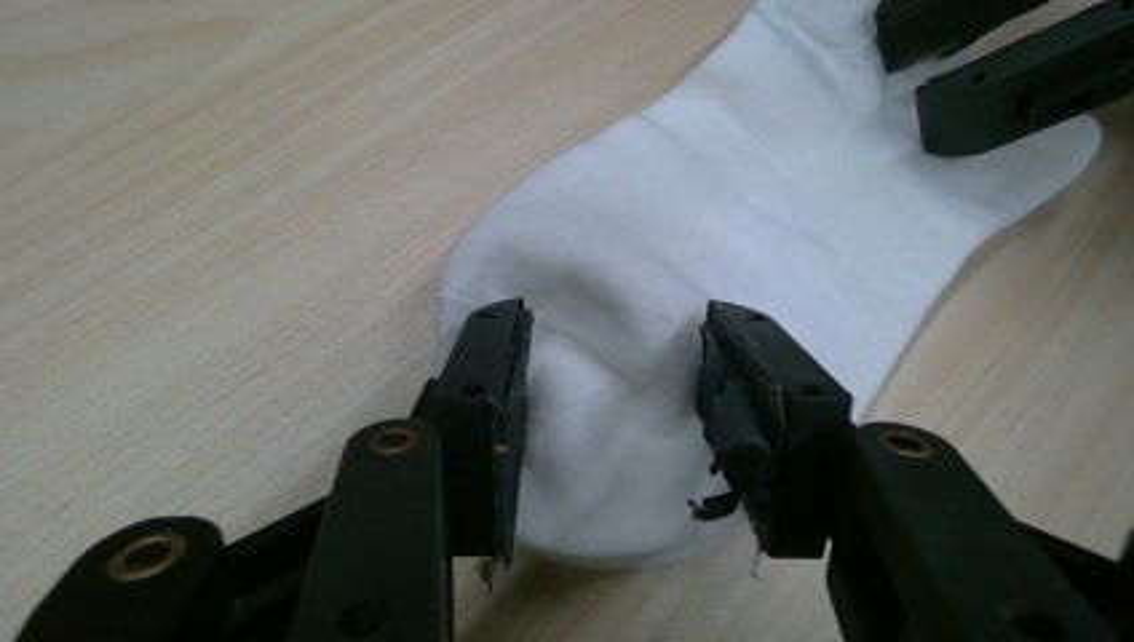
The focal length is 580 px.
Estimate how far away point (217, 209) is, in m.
0.124
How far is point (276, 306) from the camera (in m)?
0.117
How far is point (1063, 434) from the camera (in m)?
0.132
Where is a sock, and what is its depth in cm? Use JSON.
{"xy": [760, 196], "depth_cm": 13.5}
